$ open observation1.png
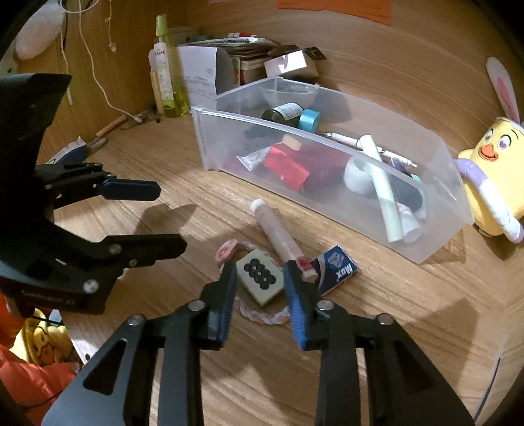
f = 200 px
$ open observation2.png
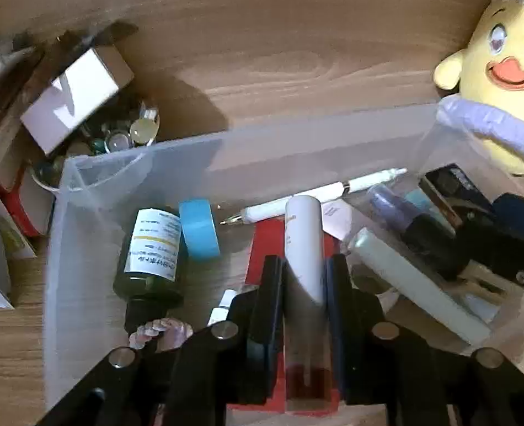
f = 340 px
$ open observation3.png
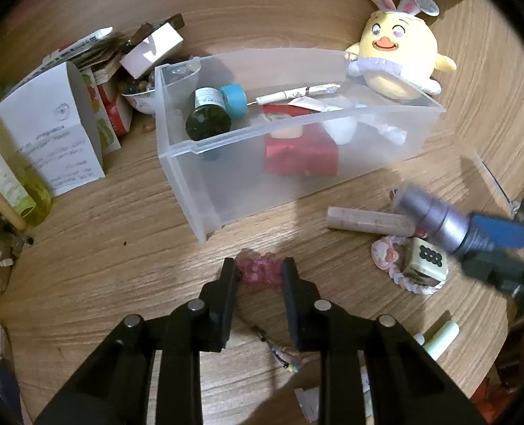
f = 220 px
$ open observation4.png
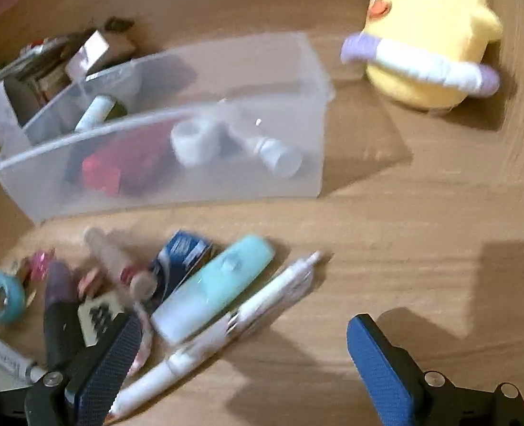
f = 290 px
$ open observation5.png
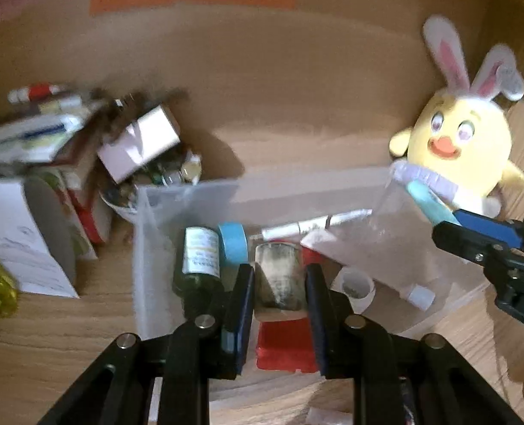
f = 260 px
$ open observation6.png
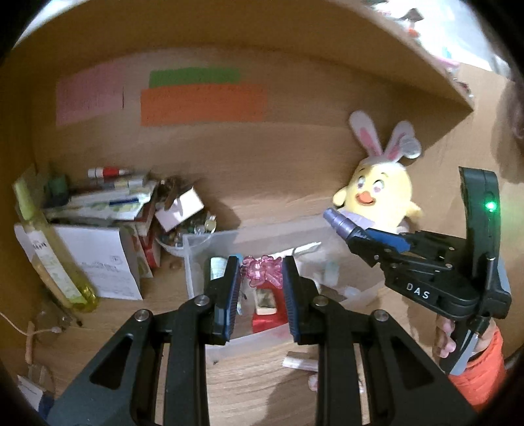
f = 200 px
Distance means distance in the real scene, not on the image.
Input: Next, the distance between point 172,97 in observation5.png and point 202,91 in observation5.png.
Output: Just about 33 millimetres.
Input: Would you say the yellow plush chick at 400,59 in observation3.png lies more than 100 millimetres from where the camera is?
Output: Yes
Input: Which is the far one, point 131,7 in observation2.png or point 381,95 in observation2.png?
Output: I think point 381,95 in observation2.png.
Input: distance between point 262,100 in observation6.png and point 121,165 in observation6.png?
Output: Straight line: 266 millimetres.
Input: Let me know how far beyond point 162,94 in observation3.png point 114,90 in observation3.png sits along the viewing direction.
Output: My estimate is 56 millimetres.
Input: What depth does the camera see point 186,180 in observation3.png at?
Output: Maybe 93 millimetres.
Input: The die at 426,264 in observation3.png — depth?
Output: It's roughly 110 millimetres from the lens.
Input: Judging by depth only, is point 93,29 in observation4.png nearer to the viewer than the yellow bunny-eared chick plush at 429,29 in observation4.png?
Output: No
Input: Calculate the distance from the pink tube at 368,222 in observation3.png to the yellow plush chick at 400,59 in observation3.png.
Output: About 288 millimetres apart.
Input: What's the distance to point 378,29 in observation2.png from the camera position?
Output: Somewhere near 268 millimetres.
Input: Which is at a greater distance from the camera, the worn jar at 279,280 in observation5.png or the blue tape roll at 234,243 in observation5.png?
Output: the blue tape roll
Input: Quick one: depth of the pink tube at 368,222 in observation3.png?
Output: That's 135 millimetres.
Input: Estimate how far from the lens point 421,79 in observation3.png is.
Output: Its depth is about 203 millimetres.
